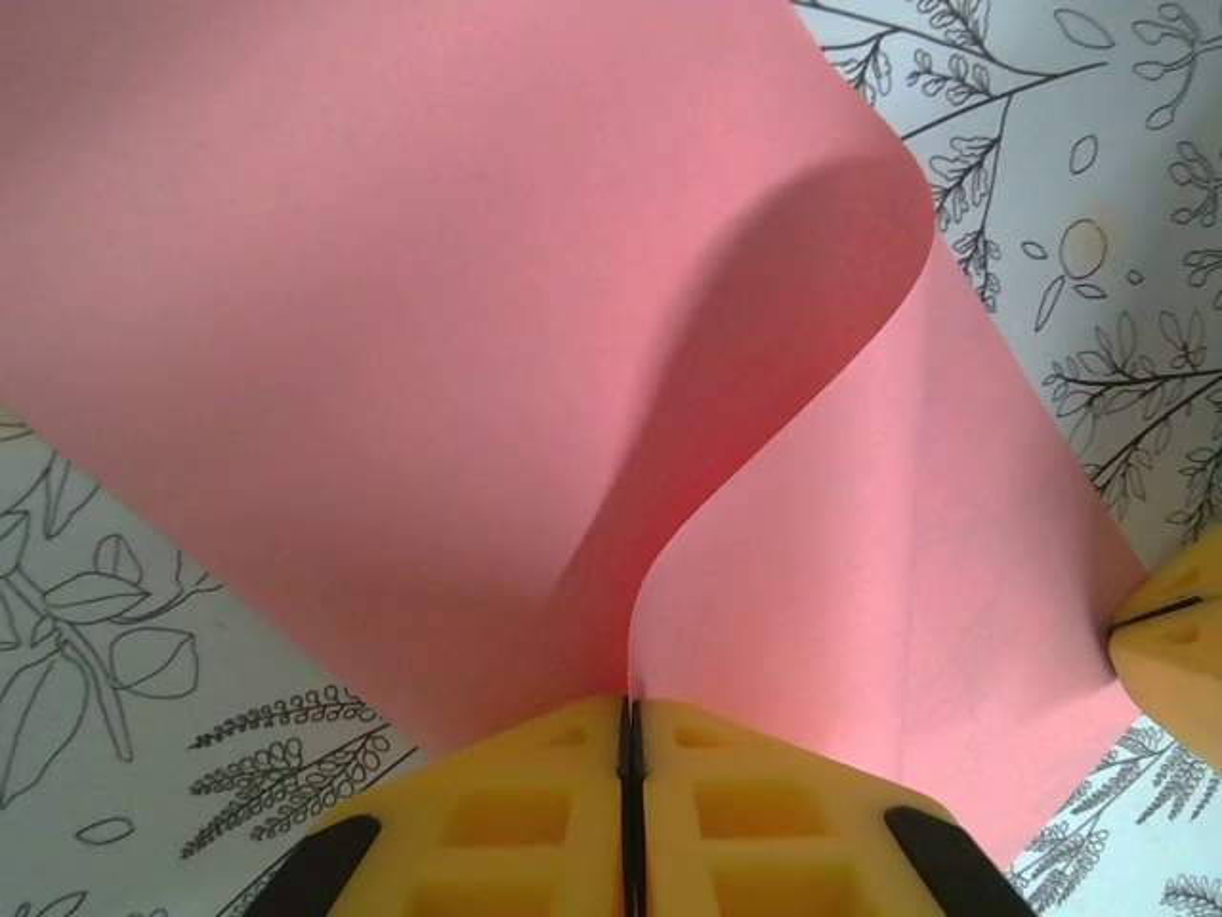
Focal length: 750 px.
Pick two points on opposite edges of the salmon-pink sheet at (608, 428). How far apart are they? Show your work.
True size ≈ 13.5 cm
Opposite edges: (37, 428), (1053, 428)
Apparent size = 1053 - 37 = 1016 px
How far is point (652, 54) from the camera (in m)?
0.090
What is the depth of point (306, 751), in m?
0.090
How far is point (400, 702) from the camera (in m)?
0.092
